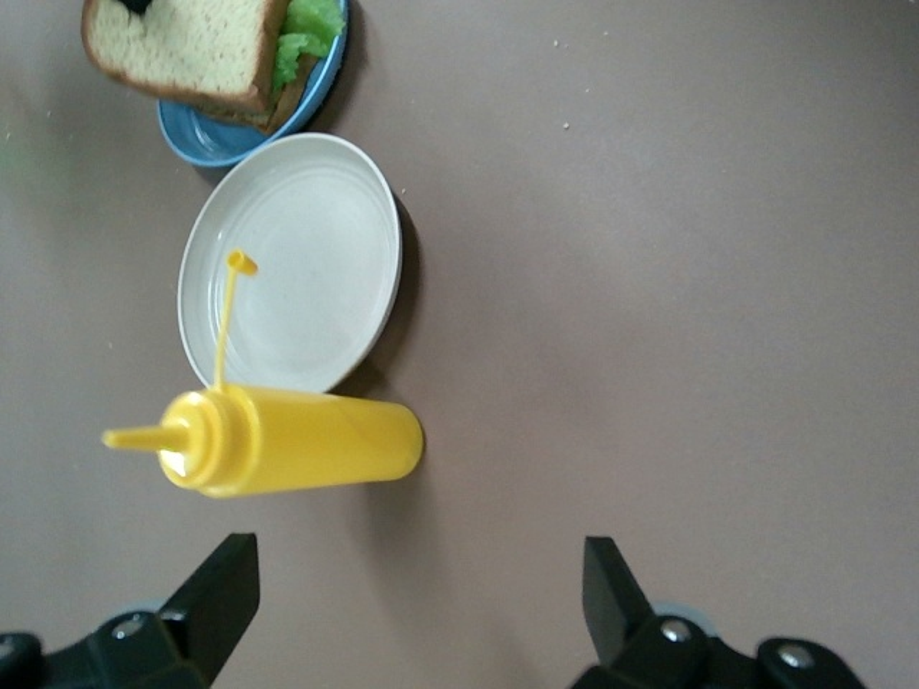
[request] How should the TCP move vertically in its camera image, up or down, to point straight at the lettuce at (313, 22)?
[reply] up
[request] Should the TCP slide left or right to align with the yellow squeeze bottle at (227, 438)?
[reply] left
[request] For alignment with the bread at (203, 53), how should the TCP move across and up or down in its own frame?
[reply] left by 7 inches / up by 10 inches
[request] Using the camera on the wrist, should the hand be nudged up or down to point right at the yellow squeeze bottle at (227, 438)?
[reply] up
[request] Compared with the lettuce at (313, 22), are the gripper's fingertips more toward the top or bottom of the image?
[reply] bottom
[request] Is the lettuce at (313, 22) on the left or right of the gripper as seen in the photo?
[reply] left
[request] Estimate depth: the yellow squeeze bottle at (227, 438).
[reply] approx. 9 inches
